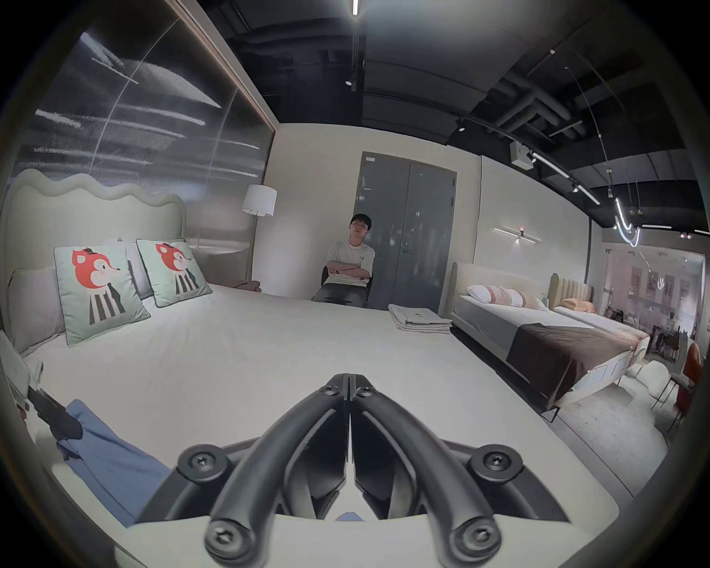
the spot at pixel (459, 197) depth value	2.72 meters
the spot at pixel (459, 197) distance from the spot at pixel (492, 273)	1.23 meters
the spot at pixel (528, 307) depth beyond the spot at pixel (340, 254)	0.42 meters
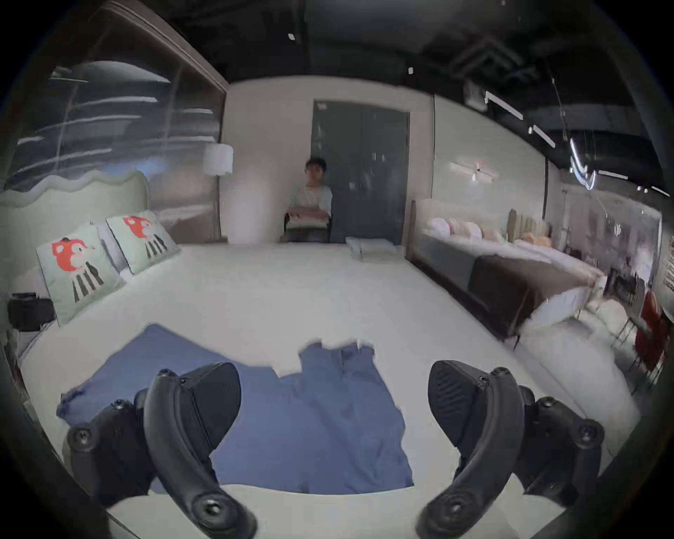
the spot at pixel (335, 104) depth value	2.20 meters
the spot at pixel (397, 114) distance from the spot at pixel (353, 104)	0.68 meters
the spot at pixel (419, 255) depth beyond the spot at pixel (186, 263)	1.78 meters
